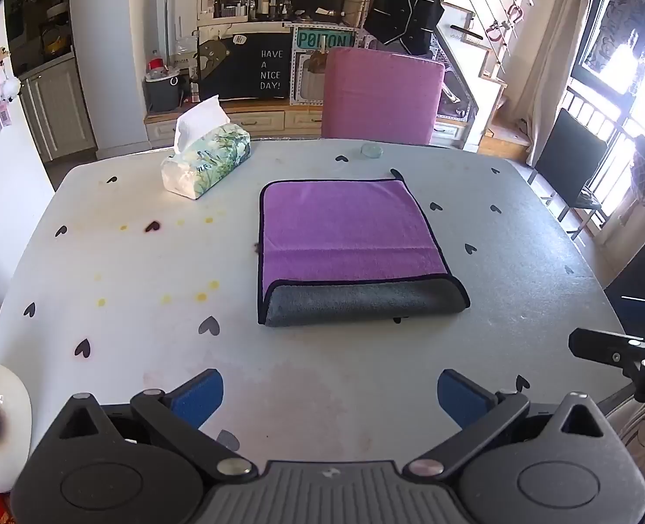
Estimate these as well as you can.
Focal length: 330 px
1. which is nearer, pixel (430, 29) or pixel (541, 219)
Pixel (541, 219)
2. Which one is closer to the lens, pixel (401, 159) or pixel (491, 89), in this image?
Pixel (401, 159)
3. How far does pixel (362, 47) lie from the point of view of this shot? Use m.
1.74 m
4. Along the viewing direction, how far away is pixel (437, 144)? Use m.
2.42 m
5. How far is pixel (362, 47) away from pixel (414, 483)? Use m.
2.22 m
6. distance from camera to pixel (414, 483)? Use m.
0.05 m
